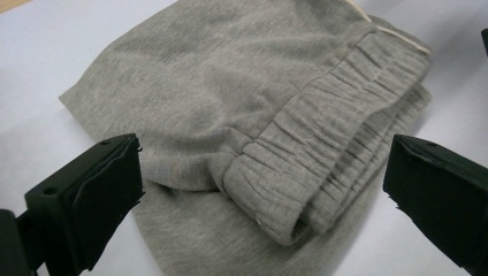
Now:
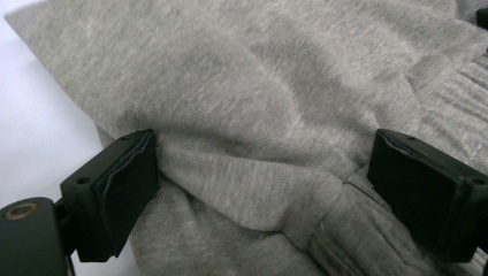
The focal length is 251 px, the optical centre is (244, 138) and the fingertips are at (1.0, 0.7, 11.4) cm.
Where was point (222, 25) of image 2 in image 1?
[174, 78]
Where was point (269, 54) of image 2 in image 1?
[205, 87]
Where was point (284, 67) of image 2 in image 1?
[214, 91]
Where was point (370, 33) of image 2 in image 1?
[269, 62]
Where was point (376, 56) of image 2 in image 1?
[272, 73]
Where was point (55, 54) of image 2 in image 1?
[78, 108]
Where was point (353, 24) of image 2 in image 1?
[258, 60]
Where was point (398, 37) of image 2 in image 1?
[289, 59]
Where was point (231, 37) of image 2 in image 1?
[180, 82]
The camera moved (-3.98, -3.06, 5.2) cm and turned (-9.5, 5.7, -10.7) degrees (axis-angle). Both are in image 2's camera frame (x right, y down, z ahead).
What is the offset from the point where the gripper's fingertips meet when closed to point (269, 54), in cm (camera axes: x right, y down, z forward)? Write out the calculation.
Same point in image 1: (205, 87)
Lens distortion: small
Without the rotation = (205, 87) rotated by (9.5, -5.7, 10.7) degrees = (191, 31)
Parallax in x = 191 - 269 = -78 px
Pixels from centre = 191 - 244 = -53 px
Depth = (focal length · move right - pixels from centre · move ahead) / parallax = (251 · (-3.98) - (-53) · 5.2) / (-78) = (-998.98 - (-275.6)) / (-78) = -723.38 / (-78) = 9.3 cm
Right of the camera = (x - centre x) · depth / focal length = (269 - 244) · 9.3 / 251 = 0.9 cm
Down from the camera = (y - centre y) · depth / focal length = (54 - 138) · 9.3 / 251 = -3.1 cm
Offset = (right, down, depth) - fingertips = (0.9, -3.1, 9.3) - (1.0, 0.7, 11.4) = (-0.1, -3.8, -2.1) cm
Is that point where the fingertips would close? no
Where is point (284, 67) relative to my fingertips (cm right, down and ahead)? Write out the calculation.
Same point in image 1: (214, 91)
Lens distortion: small
Without the rotation = (214, 91) rotated by (9.5, -5.7, 10.7) degrees = (200, 38)
Parallax in x = 200 - 284 = -84 px
Pixels from centre = 200 - 244 = -44 px
Depth = (focal length · move right - pixels from centre · move ahead) / parallax = (251 · (-3.98) - (-44) · 5.2) / (-84) = (-998.98 - (-228.8)) / (-84) = -770.18 / (-84) = 9.2 cm
Right of the camera = (x - centre x) · depth / focal length = (284 - 244) · 9.2 / 251 = 1.5 cm
Down from the camera = (y - centre y) · depth / focal length = (67 - 138) · 9.2 / 251 = -2.6 cm
Offset = (right, down, depth) - fingertips = (1.5, -2.6, 9.2) - (1.0, 0.7, 11.4) = (0.5, -3.3, -2.2) cm
Is that point where the fingertips would close? no
